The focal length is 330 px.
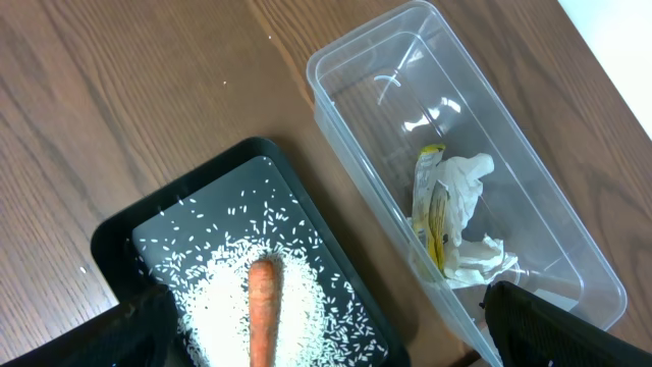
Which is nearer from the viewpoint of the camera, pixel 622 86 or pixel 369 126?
pixel 369 126

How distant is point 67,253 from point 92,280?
0.118 feet

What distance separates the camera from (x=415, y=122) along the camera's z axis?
37.4cm

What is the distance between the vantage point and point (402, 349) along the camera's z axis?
1.068 ft

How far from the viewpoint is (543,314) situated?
69mm

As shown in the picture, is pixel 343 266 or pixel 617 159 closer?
pixel 343 266

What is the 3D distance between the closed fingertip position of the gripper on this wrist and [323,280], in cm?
25.3

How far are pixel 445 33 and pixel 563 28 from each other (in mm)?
249

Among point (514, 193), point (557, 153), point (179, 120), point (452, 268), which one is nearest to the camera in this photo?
point (452, 268)

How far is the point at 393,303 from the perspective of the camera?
13.72 inches

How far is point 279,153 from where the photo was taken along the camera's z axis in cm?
32.2

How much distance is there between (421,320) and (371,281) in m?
0.068

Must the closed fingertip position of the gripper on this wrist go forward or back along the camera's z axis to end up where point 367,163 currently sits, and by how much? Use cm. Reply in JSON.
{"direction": "forward", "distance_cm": 17.0}

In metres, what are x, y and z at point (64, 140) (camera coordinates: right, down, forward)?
(-0.265, -0.044, 0.330)

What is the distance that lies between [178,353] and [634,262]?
1.703 ft

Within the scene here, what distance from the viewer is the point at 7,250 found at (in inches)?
12.27

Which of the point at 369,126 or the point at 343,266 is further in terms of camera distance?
the point at 369,126

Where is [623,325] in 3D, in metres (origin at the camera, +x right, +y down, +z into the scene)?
(0.342, 0.163, 0.378)

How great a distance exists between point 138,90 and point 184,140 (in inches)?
2.86

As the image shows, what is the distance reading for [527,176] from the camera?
30.0 cm

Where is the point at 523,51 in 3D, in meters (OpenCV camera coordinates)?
(0.244, -0.166, 0.410)

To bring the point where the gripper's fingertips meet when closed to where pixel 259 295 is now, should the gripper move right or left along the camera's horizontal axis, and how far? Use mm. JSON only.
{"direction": "left", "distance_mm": 64}

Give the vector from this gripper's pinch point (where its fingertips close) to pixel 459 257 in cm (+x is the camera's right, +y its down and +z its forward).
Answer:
(12.4, 3.4, 21.1)

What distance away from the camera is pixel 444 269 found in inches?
11.63

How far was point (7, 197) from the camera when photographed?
0.317 metres

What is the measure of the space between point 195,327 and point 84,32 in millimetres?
327

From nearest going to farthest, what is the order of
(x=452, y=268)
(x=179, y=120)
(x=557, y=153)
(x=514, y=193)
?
(x=452, y=268) → (x=514, y=193) → (x=179, y=120) → (x=557, y=153)
